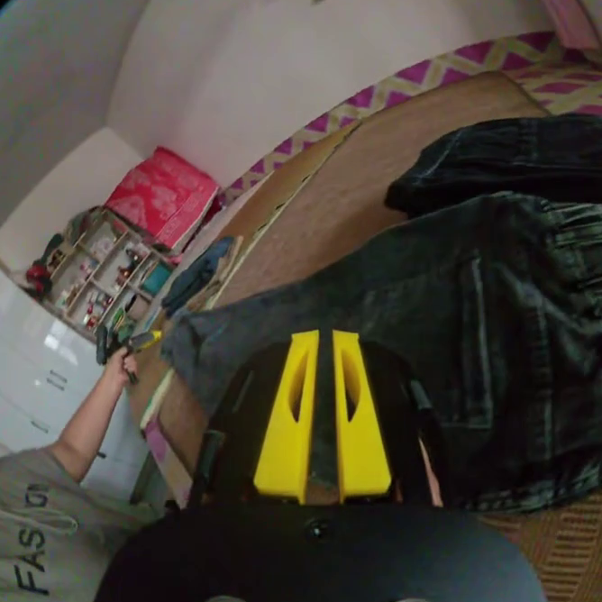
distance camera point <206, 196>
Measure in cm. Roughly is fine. 322
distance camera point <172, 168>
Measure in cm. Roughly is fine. 302
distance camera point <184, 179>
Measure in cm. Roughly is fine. 308
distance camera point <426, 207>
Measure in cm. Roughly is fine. 38
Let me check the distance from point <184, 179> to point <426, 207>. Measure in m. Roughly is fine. 3.57
